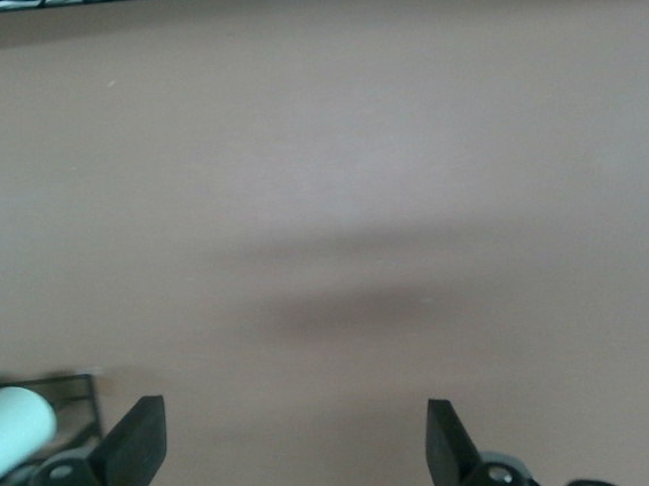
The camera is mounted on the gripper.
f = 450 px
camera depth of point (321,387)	54.5 centimetres
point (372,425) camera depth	54.7 centimetres
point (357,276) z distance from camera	52.9 centimetres
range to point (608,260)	51.3 centimetres
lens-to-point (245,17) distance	50.4 centimetres
